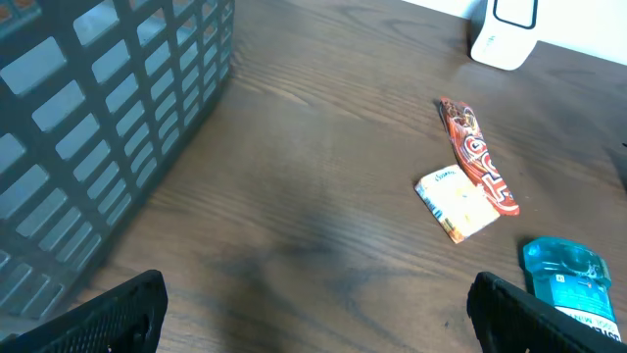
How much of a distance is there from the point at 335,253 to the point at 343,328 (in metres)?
0.066

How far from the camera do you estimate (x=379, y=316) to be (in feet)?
0.930

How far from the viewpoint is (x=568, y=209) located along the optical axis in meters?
0.389

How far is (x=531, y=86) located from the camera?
511 mm

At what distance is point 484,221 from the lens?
323mm

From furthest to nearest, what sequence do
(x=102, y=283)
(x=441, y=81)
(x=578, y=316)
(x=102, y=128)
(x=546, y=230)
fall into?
(x=441, y=81)
(x=546, y=230)
(x=578, y=316)
(x=102, y=283)
(x=102, y=128)

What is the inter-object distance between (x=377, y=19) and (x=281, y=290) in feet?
1.527

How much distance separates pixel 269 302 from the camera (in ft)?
0.894

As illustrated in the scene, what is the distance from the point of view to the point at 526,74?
527 mm

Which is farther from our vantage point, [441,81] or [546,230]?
[441,81]

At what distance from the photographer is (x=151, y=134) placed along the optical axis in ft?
0.798

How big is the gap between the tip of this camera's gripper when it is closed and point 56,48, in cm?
14.5

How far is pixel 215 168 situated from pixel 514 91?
1.527ft

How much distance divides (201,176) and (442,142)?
29.5cm

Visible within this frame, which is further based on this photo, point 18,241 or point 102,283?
point 102,283

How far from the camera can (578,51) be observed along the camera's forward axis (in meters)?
0.597

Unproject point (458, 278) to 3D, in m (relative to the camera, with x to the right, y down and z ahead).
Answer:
(0.143, 0.101, 0.315)

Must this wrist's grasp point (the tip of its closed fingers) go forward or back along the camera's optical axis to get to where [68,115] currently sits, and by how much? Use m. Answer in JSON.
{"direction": "forward", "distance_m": 0.059}

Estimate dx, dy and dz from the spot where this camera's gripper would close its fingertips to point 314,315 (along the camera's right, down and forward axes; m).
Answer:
(0.000, 0.085, 0.179)

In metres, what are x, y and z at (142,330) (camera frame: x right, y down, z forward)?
(-0.047, 0.042, 0.086)

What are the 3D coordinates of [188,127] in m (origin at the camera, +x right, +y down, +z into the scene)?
(-0.125, -0.049, 0.313)

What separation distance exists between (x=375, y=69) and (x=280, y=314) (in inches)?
13.96

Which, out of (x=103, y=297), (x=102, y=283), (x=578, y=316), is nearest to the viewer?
(x=103, y=297)

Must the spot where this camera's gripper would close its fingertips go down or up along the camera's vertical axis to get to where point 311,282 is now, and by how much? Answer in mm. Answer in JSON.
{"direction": "down", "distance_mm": 62}

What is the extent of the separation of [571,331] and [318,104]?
366mm

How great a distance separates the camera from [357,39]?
1.616 ft
